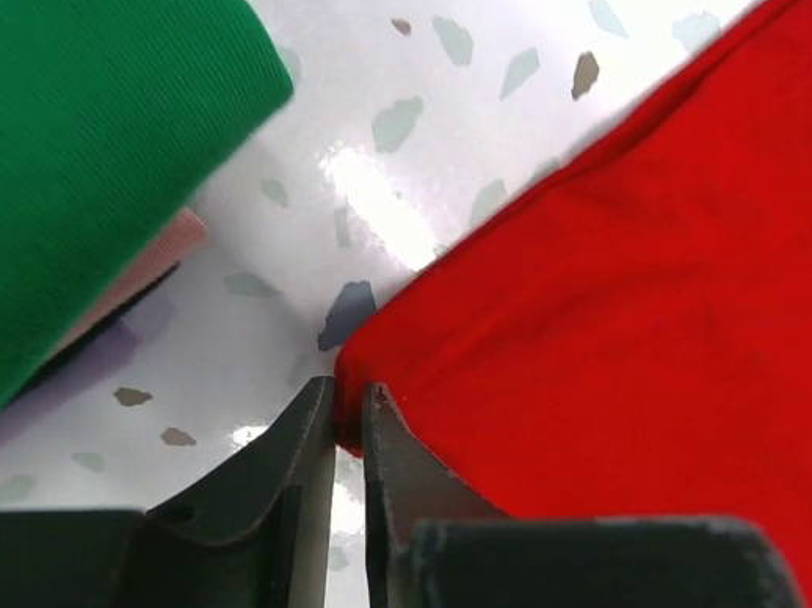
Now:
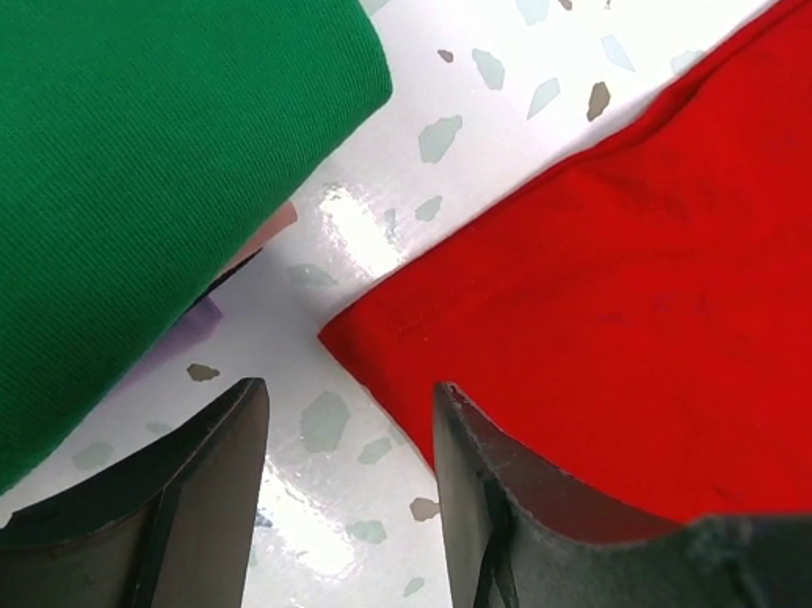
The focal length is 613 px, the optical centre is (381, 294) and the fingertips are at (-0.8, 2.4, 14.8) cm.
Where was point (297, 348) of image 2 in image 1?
[252, 368]
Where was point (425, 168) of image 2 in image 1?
[380, 159]
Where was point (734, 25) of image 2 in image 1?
[748, 3]
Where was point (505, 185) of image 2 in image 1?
[476, 176]
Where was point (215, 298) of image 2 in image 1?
[129, 322]
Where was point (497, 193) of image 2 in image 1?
[467, 187]
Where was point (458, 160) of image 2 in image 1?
[419, 149]
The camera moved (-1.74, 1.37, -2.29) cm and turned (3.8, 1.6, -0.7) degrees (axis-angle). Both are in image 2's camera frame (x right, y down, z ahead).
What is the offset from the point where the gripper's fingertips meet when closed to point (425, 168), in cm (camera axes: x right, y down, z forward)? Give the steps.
In image 1: (380, 159)
Lens distortion: small
With the camera's turn undone = (380, 159) rotated by (-3.8, -1.6, 0.7) degrees = (364, 201)
Parallax in x = 364 - 425 = -61 px
Pixels from centre = 364 - 381 = -17 px
Depth = (focal length × move right - pixels from centre × move ahead) / parallax = (613 × (-1.74) - (-17) × (-2.29)) / (-61) = (-1066.62 - 38.93) / (-61) = -1105.55 / (-61) = 18.1 cm
Right of the camera = (x - centre x) × depth / focal length = (425 - 381) × 18.1 / 613 = 1.3 cm
Down from the camera = (y - centre y) × depth / focal length = (168 - 294) × 18.1 / 613 = -3.7 cm
Offset = (right, down, depth) - fingertips = (1.3, -3.7, 18.1) - (-0.8, 2.4, 14.8) = (2.1, -6.1, 3.3) cm
Would closing now pinch that exact spot? no
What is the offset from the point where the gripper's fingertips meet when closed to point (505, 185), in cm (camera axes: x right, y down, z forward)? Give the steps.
In image 1: (476, 176)
Lens distortion: small
With the camera's turn undone = (476, 176) rotated by (-3.8, -1.6, 0.7) degrees = (459, 219)
Parallax in x = 459 - 505 = -46 px
Pixels from centre = 459 - 381 = 78 px
Depth = (focal length × move right - pixels from centre × move ahead) / parallax = (613 × (-1.74) - 78 × (-2.29)) / (-46) = (-1066.62 - (-178.62)) / (-46) = -888 / (-46) = 19.3 cm
Right of the camera = (x - centre x) × depth / focal length = (505 - 381) × 19.3 / 613 = 3.9 cm
Down from the camera = (y - centre y) × depth / focal length = (185 - 294) × 19.3 / 613 = -3.4 cm
Offset = (right, down, depth) - fingertips = (3.9, -3.4, 19.3) - (-0.8, 2.4, 14.8) = (4.7, -5.8, 4.5) cm
Would closing now pinch that exact spot? no
